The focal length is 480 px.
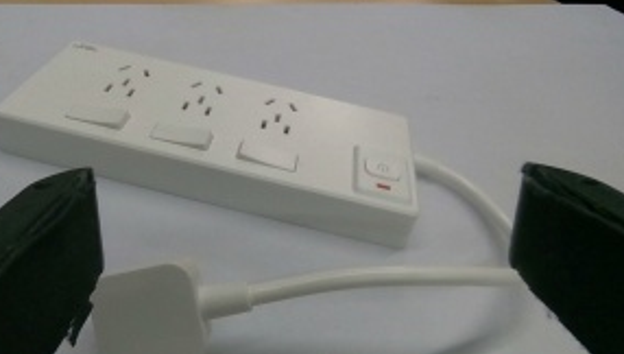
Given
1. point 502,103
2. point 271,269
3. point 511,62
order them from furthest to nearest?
point 511,62
point 502,103
point 271,269

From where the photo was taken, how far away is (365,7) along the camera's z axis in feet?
1.600

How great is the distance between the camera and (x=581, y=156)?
1.164 feet

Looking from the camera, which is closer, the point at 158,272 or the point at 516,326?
the point at 158,272

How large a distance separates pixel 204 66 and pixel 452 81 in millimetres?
204

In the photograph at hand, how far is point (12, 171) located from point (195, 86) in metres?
0.108

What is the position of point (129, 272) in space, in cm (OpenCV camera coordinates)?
(-5.9, 3.1, 14.9)

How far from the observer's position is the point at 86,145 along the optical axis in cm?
22.0

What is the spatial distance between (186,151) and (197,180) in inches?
0.60

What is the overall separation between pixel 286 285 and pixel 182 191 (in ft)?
0.302

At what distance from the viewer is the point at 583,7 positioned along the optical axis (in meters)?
0.648

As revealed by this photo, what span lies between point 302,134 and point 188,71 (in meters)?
0.083

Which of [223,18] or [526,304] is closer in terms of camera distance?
[526,304]

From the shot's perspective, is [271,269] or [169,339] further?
[271,269]

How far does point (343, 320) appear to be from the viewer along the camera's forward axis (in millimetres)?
205

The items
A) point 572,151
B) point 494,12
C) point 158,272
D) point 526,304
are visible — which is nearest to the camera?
point 158,272

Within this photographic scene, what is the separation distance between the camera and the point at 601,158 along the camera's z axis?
35.7cm

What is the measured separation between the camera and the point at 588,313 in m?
0.083

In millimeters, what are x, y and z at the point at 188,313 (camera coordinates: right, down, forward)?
(-41, 45, 154)

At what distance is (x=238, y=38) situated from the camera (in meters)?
0.381

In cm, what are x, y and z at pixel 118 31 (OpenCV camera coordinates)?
(-14.9, -11.2, 34.6)

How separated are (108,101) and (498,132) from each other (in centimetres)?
26.6

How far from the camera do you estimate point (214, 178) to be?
22.7cm
